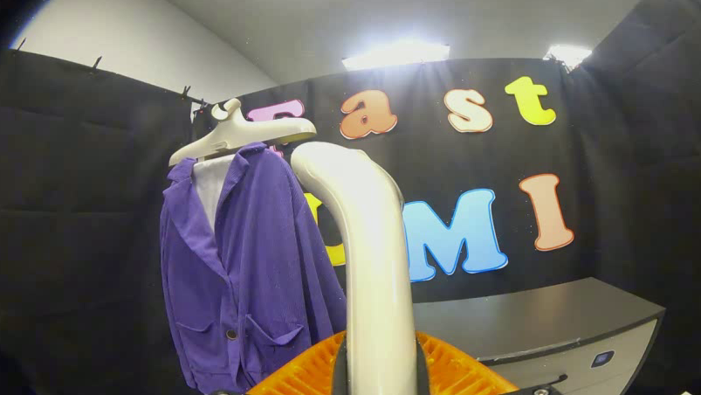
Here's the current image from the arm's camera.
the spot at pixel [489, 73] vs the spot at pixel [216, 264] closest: The spot at pixel [216, 264].
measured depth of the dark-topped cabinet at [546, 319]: 36.8 centimeters.
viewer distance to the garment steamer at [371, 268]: 12.4 centimeters.
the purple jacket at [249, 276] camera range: 44.9 centimeters.
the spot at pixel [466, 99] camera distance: 100.6 centimeters.
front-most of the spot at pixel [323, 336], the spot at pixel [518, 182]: The spot at pixel [323, 336].
